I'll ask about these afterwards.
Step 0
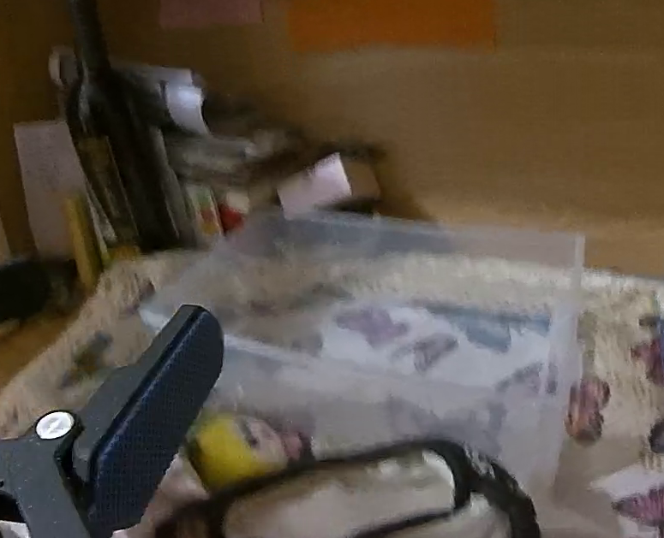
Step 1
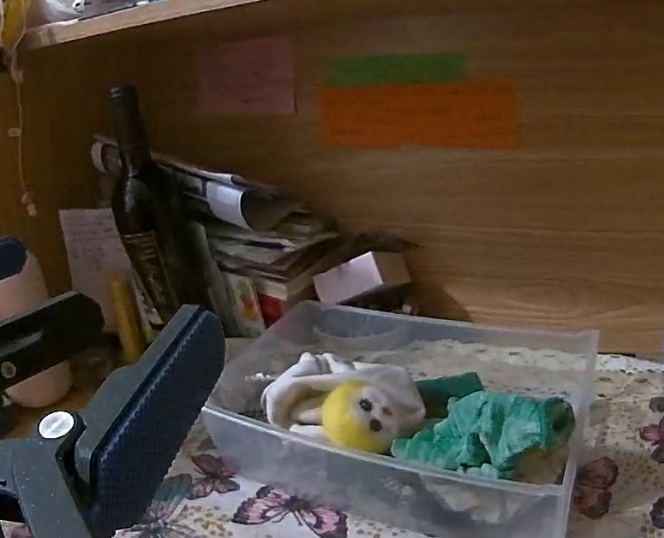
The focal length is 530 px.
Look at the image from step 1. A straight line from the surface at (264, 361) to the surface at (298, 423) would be 9.2 centimetres long.
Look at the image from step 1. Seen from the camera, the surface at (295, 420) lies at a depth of 35.5 centimetres.
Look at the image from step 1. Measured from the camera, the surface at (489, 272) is 51.6 centimetres away.
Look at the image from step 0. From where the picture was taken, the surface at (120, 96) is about 41.6 centimetres away.
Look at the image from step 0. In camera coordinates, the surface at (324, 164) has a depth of 46.3 centimetres.
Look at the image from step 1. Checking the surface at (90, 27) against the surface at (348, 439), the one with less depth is the surface at (348, 439).
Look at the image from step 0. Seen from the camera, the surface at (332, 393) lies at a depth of 27.7 centimetres.
